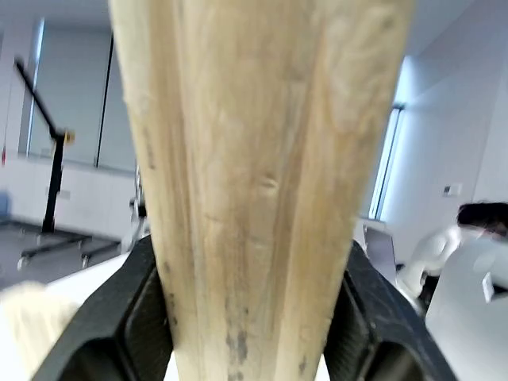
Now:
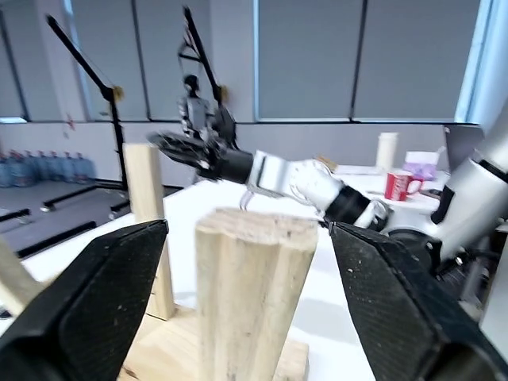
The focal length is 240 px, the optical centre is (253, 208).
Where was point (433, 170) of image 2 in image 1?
hidden
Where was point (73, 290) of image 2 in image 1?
on the gripper
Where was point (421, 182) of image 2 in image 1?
hidden
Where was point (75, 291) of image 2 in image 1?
on the gripper
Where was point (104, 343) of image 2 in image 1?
on the gripper
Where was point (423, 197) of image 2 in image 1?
hidden
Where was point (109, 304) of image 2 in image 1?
on the gripper
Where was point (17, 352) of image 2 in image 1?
on the gripper
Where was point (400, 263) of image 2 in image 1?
on the gripper
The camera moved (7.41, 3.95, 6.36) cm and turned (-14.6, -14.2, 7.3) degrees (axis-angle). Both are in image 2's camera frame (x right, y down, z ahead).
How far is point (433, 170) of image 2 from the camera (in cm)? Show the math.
In image 1: hidden, so can't triangulate
Depth ~ 100.1 cm
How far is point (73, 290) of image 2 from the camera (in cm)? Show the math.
In image 1: it moves with the camera, so can't triangulate
Depth ~ 5.2 cm
